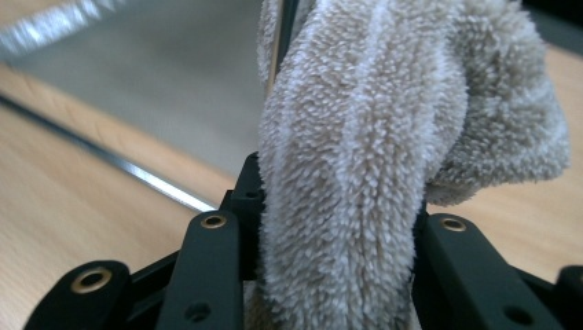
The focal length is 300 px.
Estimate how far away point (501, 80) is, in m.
0.071
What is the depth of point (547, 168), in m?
0.076
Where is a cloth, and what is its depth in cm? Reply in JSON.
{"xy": [385, 138], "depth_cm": 6.7}
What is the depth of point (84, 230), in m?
0.167
